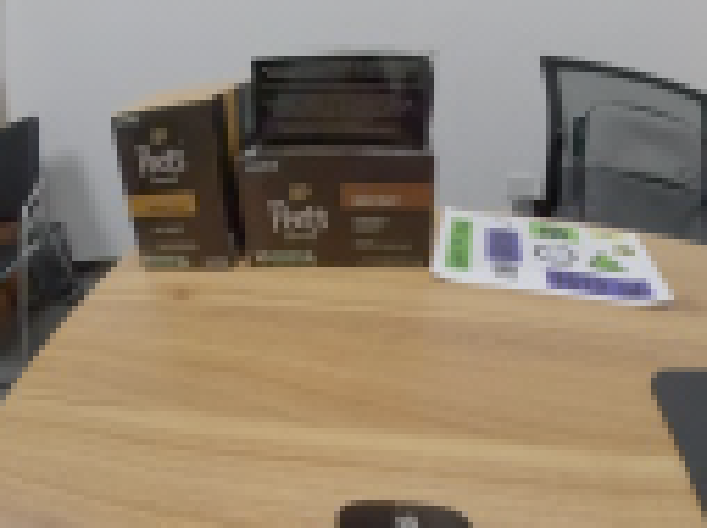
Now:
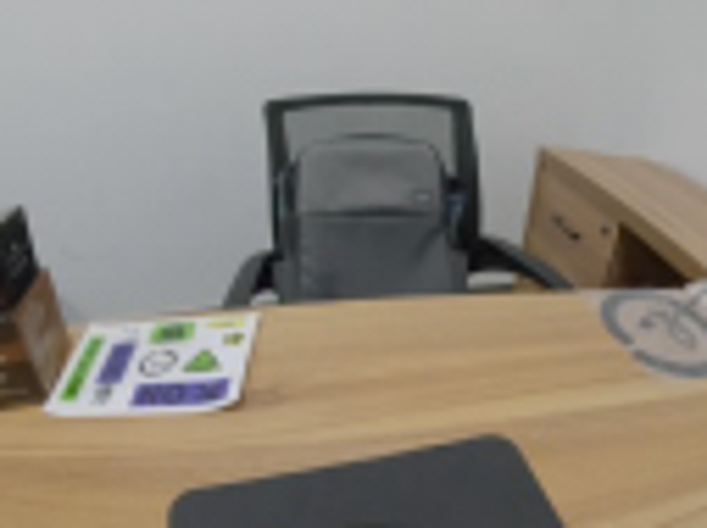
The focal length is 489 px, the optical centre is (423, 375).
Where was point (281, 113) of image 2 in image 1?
[555, 70]
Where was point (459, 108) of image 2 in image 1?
[705, 102]
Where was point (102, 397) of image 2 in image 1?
[505, 273]
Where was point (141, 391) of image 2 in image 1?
[553, 276]
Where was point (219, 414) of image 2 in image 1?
[650, 310]
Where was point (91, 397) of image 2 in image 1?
[490, 270]
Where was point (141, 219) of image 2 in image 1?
hidden
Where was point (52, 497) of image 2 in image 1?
[487, 361]
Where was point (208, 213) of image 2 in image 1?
hidden
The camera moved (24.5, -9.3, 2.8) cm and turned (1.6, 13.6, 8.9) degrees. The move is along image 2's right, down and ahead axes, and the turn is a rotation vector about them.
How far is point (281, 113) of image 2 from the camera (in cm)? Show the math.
In image 1: (555, 70)
Lens distortion: too large to triangulate
Estimated depth: about 81.0 cm
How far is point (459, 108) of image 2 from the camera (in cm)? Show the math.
In image 1: (705, 102)
Lens distortion: too large to triangulate
Estimated depth: about 91.8 cm
